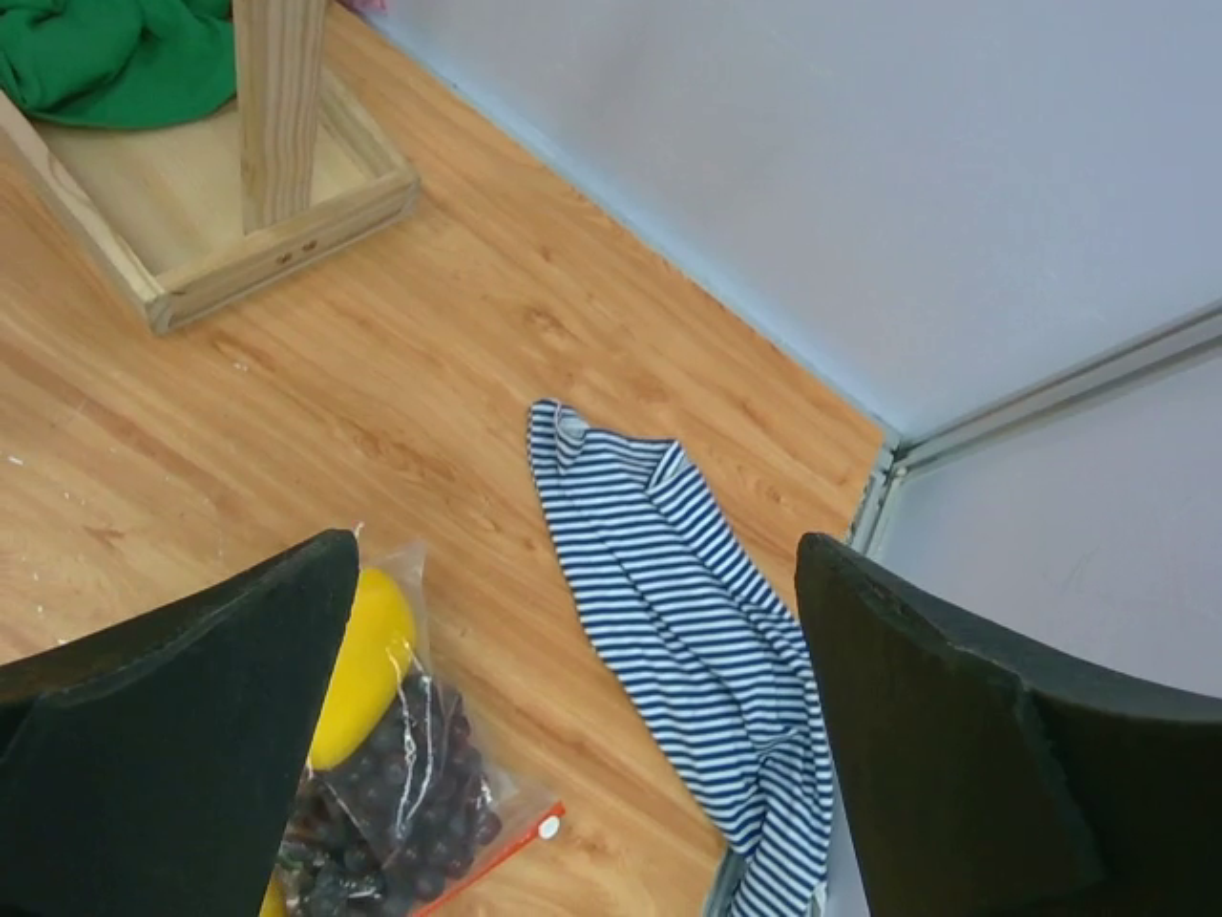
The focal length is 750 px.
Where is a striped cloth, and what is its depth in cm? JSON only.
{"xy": [701, 644], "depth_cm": 60.6}
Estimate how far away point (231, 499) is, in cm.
52.9
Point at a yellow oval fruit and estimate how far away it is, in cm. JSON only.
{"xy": [379, 639], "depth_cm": 44.2}
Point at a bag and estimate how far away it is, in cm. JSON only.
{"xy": [401, 822], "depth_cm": 43.0}
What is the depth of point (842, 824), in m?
0.577
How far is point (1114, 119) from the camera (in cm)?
50.9
